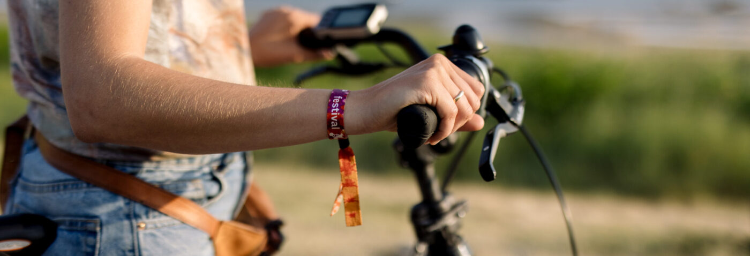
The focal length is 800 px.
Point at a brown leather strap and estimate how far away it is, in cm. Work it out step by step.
Location: (129, 188)
Opposite edges: (36, 140), (217, 227)
Size in the image = sqrt((217 - 36)^2 + (227 - 140)^2) = 201 px
True size ≈ 19.2 cm
Depth = focal length * true size / size in the image = 800 * 19.2 / 201 = 76.4 cm
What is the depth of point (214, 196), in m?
0.83
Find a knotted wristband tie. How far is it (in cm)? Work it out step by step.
Location: (344, 160)
Opposite edges: (334, 90), (352, 225)
Size in the image = sqrt((352 - 334)^2 + (225 - 90)^2) = 136 px
True size ≈ 11.4 cm
Depth = focal length * true size / size in the image = 800 * 11.4 / 136 = 67.1 cm
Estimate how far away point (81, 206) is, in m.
0.75
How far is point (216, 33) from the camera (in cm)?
82.6
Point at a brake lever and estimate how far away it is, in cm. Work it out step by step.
Location: (504, 126)
Opposite edges: (483, 179), (514, 82)
Size in the image = sqrt((514 - 483)^2 + (179 - 82)^2) = 102 px
True size ≈ 9.7 cm
Depth = focal length * true size / size in the image = 800 * 9.7 / 102 = 76.1 cm
